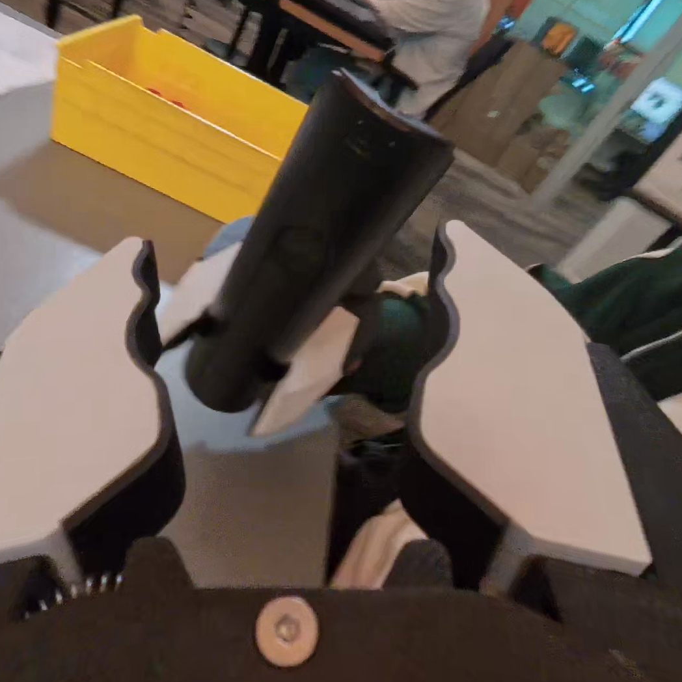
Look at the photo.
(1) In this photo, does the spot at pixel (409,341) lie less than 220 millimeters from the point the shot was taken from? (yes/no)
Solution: No
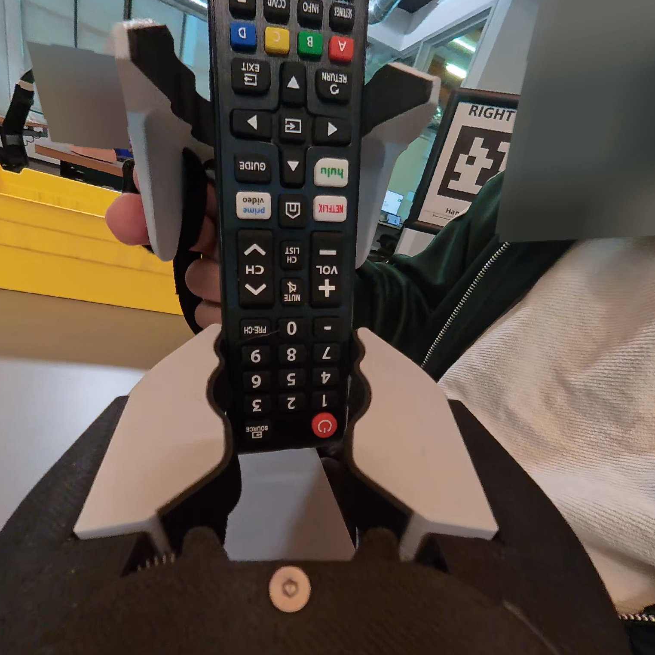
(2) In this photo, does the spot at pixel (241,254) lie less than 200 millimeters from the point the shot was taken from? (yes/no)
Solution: Yes
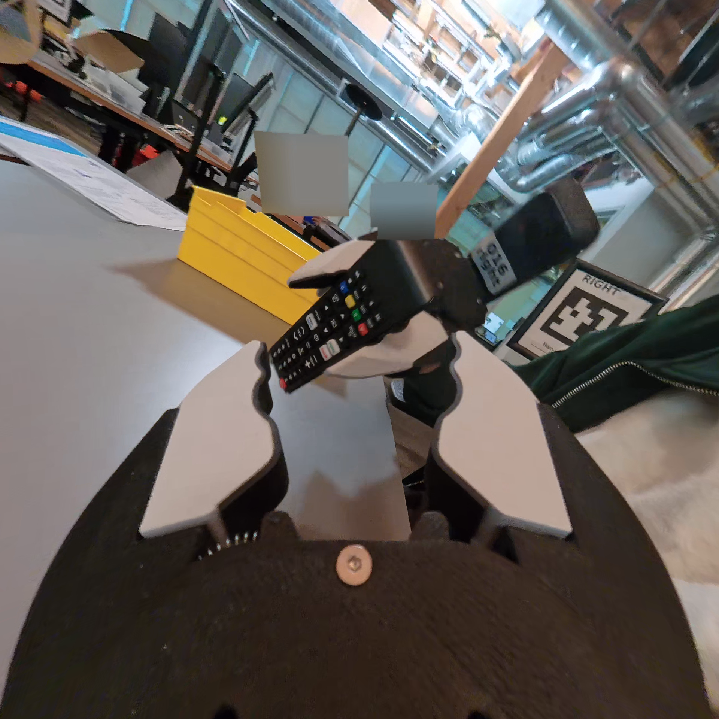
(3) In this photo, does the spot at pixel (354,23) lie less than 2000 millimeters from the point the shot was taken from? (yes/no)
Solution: No
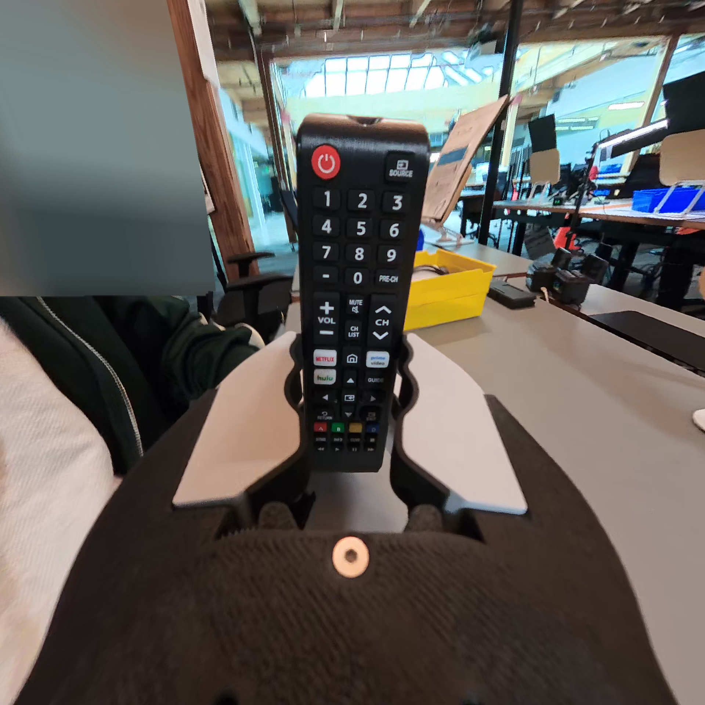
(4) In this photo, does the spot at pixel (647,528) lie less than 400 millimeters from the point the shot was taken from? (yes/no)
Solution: Yes
